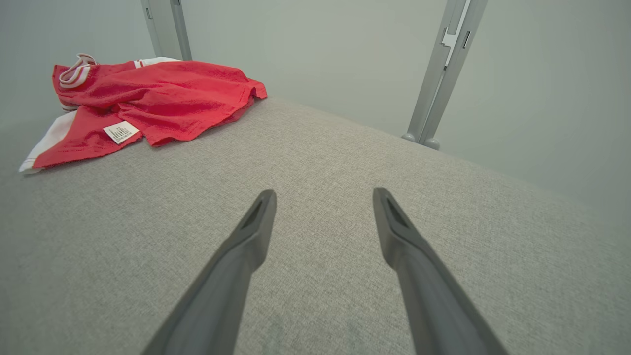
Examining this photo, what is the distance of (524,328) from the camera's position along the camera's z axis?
0.529 feet

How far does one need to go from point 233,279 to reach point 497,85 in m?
0.68

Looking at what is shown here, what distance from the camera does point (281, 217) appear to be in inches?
8.88

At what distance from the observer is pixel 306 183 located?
264 mm

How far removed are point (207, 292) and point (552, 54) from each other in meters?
0.69

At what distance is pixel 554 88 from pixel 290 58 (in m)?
0.68

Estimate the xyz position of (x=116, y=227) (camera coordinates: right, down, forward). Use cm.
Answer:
(-17.8, 4.5, 21.4)

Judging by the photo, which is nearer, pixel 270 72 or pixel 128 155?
pixel 128 155

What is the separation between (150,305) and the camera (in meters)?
0.17

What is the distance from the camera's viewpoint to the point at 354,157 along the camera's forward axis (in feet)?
1.03

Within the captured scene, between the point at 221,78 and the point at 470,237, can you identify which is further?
the point at 221,78

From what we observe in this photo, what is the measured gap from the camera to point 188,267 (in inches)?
7.34

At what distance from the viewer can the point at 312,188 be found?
259mm

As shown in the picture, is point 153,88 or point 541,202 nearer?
point 541,202

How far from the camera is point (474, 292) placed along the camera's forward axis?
17.9 centimetres

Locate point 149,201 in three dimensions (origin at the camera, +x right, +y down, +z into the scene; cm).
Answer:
(-16.3, 2.4, 23.7)

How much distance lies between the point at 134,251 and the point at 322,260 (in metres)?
0.15

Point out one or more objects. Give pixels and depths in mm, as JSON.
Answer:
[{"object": "metal posts", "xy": [433, 84], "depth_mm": 603}]
